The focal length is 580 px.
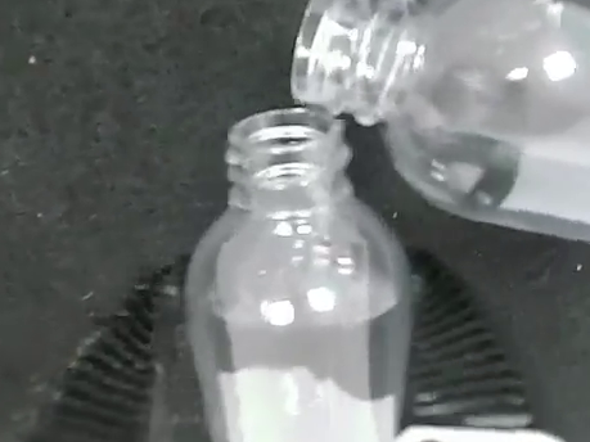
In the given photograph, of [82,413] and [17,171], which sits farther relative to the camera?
[17,171]

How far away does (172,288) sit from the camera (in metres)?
0.117

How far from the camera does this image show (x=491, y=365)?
0.311 feet

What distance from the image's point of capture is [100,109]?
0.353 feet

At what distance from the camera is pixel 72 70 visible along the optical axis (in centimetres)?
10.3

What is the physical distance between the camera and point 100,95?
10.6 cm

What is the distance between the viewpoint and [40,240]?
118 millimetres

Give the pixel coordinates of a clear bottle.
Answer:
[296,332]

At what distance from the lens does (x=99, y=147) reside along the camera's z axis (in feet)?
0.364

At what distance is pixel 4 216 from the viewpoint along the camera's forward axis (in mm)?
115

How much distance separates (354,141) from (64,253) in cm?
6.4

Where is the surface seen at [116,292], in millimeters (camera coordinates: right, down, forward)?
(-39, 16, 127)

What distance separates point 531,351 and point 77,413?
115 millimetres

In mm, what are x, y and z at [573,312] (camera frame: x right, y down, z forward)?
(70, 23, 150)

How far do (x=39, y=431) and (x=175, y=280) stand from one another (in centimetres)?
4.2
